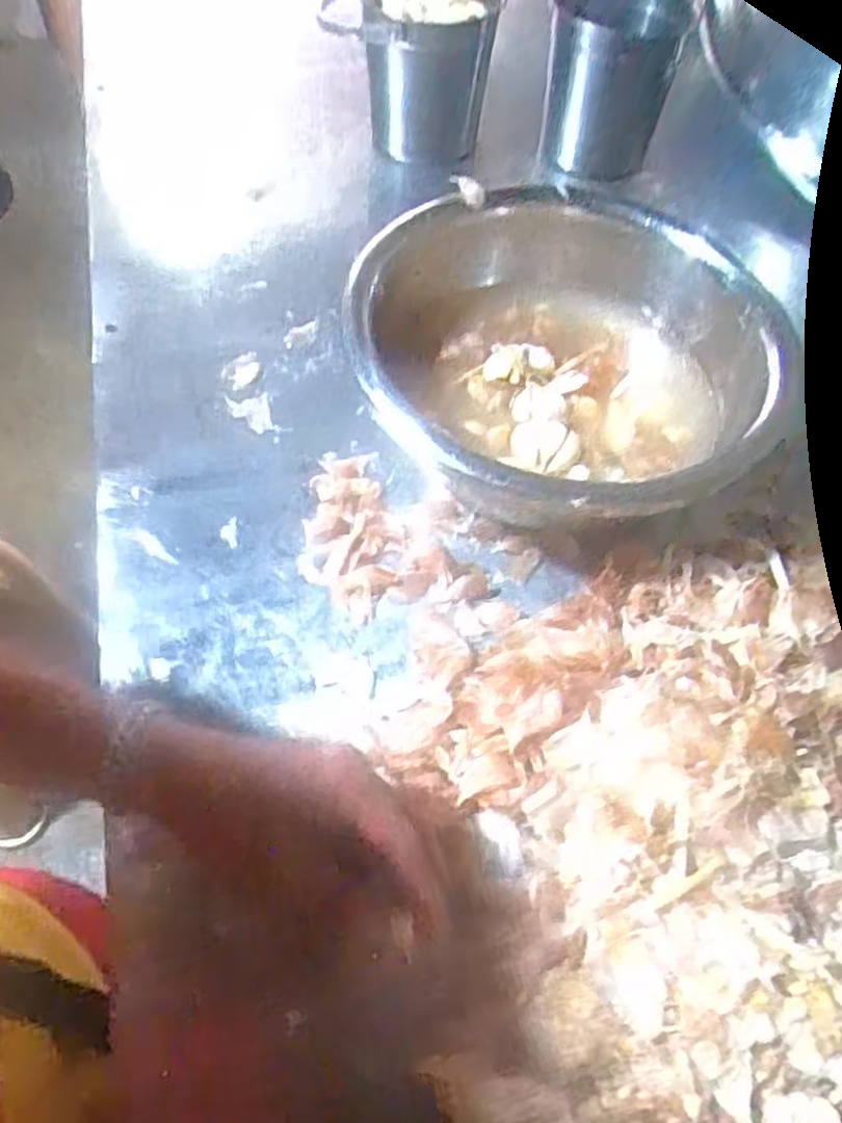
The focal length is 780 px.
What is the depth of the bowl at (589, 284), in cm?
54.6
